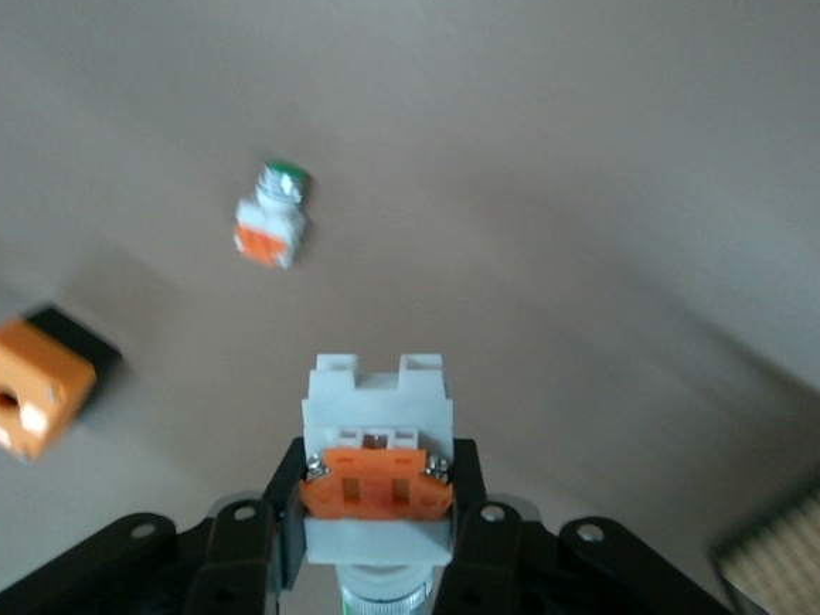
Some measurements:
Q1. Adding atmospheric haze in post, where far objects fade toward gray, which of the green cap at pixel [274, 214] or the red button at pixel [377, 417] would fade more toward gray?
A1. the green cap

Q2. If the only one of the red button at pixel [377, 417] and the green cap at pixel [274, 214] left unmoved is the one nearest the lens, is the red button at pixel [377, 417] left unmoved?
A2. yes

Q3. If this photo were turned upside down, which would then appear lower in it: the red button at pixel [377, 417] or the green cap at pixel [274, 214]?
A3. the green cap

